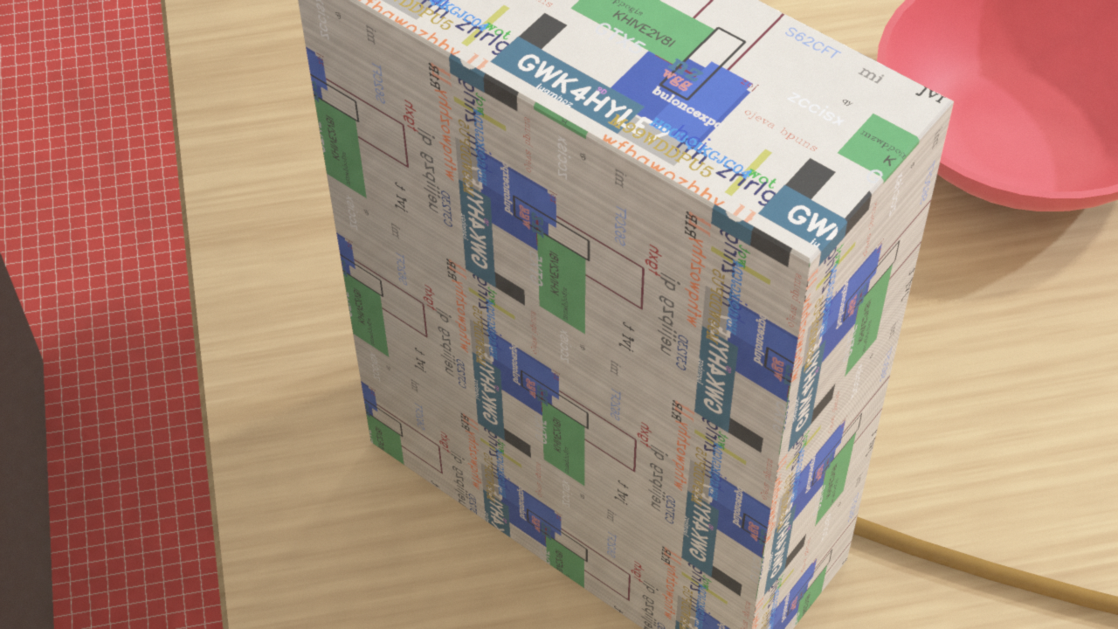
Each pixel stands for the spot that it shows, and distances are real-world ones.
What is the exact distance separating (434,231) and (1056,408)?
0.819ft

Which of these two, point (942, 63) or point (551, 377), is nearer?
point (551, 377)

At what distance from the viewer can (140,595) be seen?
53.39 inches

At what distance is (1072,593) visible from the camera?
0.591 m

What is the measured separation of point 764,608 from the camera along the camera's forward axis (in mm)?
541

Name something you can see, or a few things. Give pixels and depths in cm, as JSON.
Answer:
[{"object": "bowl", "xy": [1018, 94], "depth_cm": 72.0}]

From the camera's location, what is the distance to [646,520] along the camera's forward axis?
53.7 cm

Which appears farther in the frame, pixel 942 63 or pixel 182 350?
pixel 182 350

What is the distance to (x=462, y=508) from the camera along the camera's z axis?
0.618 m

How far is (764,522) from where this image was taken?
0.494 m

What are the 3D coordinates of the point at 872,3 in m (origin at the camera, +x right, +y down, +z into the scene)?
(0.126, -0.125, 0.756)

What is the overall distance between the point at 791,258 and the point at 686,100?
0.162 feet

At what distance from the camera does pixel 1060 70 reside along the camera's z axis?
72.5cm

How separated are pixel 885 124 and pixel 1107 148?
30.7 centimetres

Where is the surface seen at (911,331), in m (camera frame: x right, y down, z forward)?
(0.124, 0.006, 0.659)

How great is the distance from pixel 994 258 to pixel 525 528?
206 millimetres

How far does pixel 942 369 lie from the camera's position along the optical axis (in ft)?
2.130

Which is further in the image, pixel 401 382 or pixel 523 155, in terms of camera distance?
pixel 401 382
